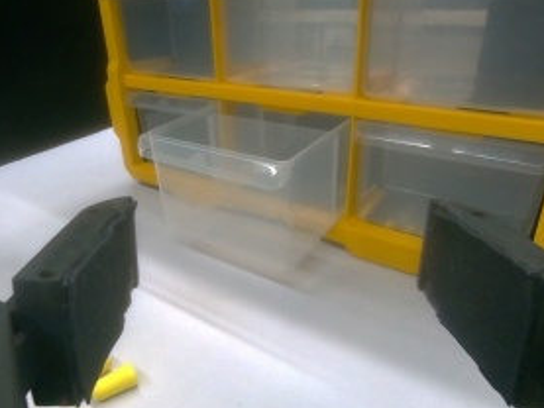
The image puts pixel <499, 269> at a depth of 7.7 cm.
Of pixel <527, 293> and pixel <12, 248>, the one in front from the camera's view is pixel <527, 293>.
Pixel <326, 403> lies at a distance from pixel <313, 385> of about 1.2 cm.
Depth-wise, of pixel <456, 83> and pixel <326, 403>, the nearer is pixel <326, 403>.
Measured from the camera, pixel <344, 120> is 30.5 cm away.
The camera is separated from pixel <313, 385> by 23.5 cm.
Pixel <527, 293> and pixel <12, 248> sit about 38.7 cm from each other.
